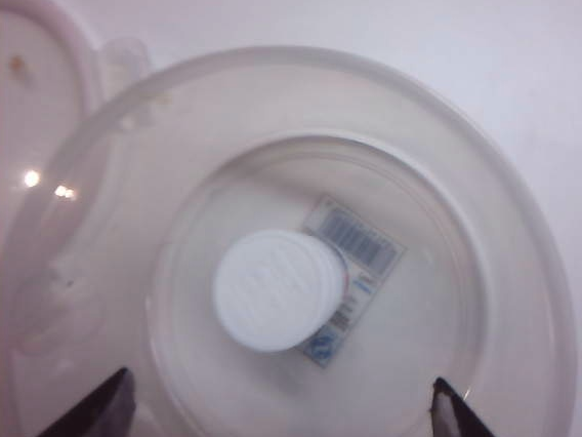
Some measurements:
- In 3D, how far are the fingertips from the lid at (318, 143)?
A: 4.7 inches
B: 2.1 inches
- A: 4.7 inches
